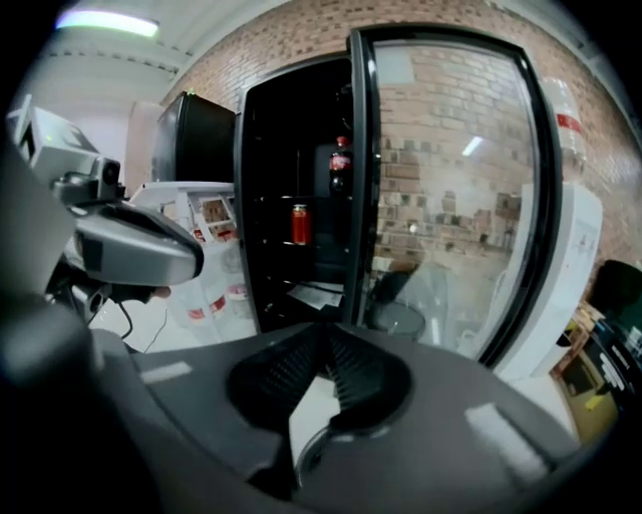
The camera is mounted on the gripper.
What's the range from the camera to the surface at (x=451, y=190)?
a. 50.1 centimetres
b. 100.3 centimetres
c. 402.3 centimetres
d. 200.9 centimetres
a.
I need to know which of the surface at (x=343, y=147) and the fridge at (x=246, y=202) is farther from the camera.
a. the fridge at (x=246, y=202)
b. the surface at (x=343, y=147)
a.
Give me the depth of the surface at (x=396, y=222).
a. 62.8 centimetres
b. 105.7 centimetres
a.
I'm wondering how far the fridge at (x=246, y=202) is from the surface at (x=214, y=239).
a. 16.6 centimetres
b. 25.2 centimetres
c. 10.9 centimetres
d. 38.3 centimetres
b.
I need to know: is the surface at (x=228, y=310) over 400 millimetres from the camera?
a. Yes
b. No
a.
